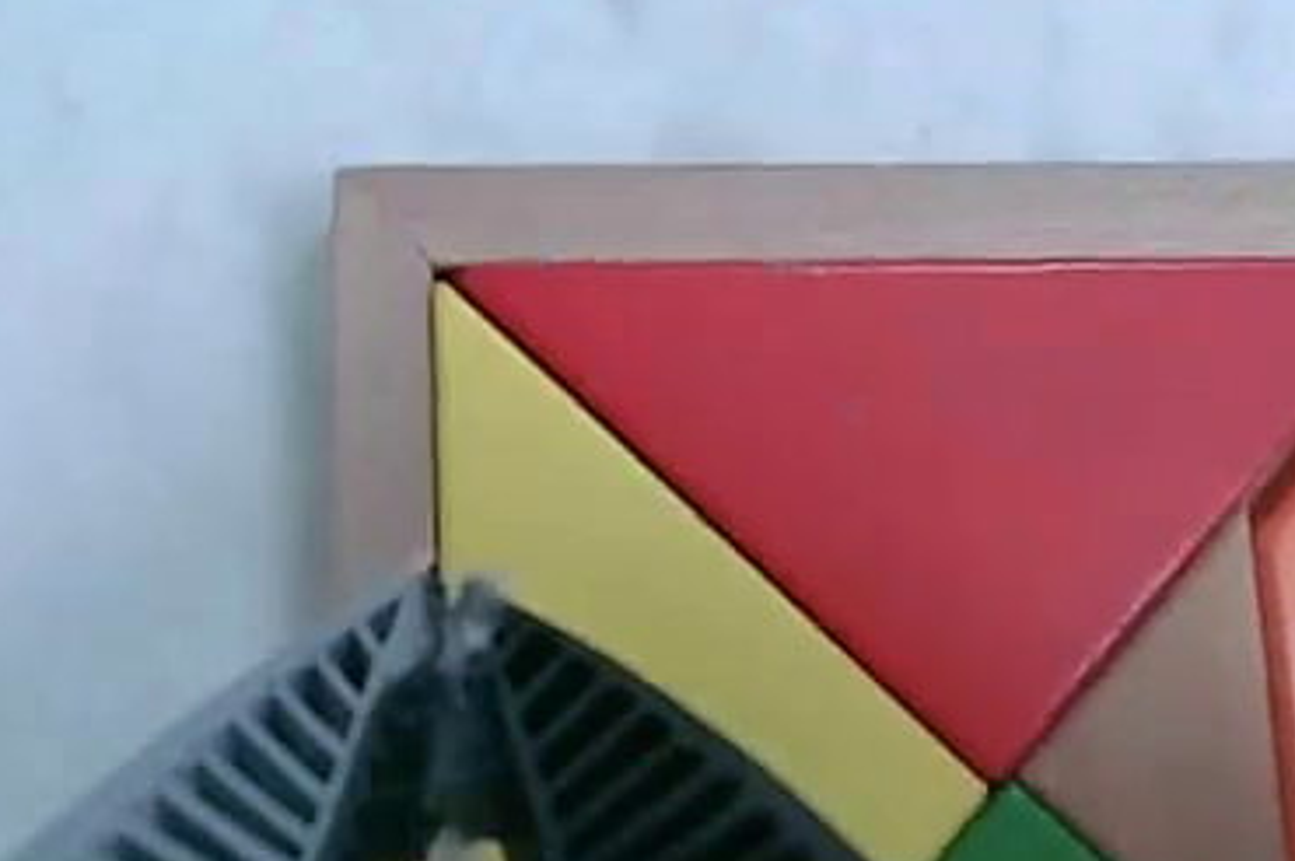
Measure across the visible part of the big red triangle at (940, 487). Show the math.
True size ≈ 4.1 cm
Endpoints: (939, 262), (942, 735)
Size in the image = √((942 - 939)² + (735 - 262)²) = 473 px
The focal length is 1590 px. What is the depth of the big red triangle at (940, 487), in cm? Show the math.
Distance = focal length × true size / size in the image = 1590 × 4.1 / 473 = 13.8 cm
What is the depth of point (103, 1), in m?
0.15
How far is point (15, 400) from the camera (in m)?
0.14
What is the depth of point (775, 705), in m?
0.14
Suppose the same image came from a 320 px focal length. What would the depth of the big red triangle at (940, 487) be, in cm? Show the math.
Distance = focal length × true size / size in the image = 320 × 4.1 / 473 = 2.8 cm
